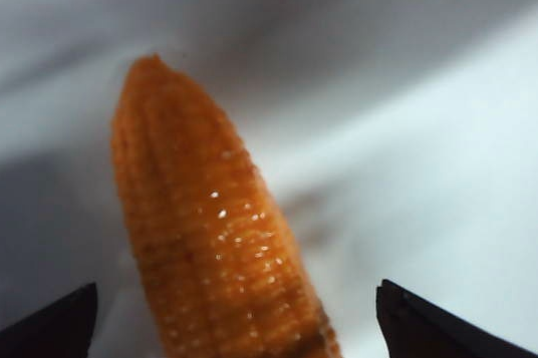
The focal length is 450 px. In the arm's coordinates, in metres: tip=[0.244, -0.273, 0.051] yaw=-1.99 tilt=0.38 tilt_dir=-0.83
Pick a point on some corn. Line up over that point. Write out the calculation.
Corn: at (226, 296)
Where the gripper would land: (238, 297)
Error right in the picture ≈ -0.004 m
Error up in the picture ≈ 0.002 m
Picture right, in the arm's axes = (cos(yaw), sin(yaw)) = (cos(-1.99), sin(-1.99)) = (-0.407, -0.913)
Picture up, in the arm's axes = (-sin(yaw), cos(yaw)) = (0.913, -0.407)
Move = error right × picture right + error up × picture up = -0.004 × (-0.407, -0.913) + 0.002 × (0.913, -0.407) = (0.003, 0.003) m
New position = tip + move = (0.244, -0.273) + (0.003, 0.003) = (0.247, -0.270) m
Length of the move = √(0.003² + 0.003²) = 0.004 m
Lined up already (within 0.02 m)? 0.004 < 0.02, so yes
